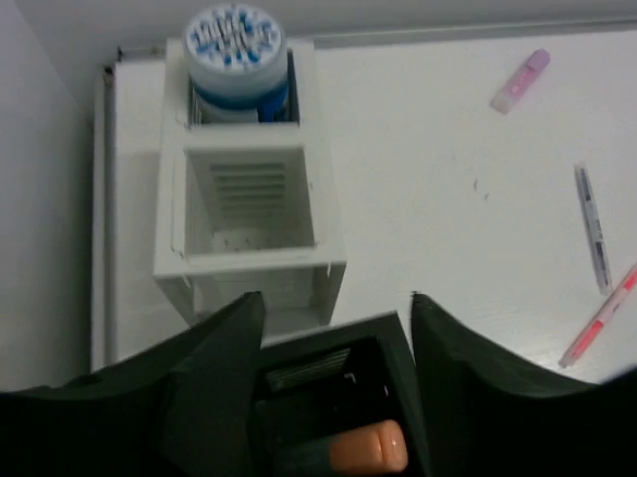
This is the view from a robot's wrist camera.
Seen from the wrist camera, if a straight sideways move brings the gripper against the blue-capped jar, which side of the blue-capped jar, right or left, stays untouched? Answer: Left.
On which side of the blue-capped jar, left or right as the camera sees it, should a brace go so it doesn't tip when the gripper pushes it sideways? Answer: Left.
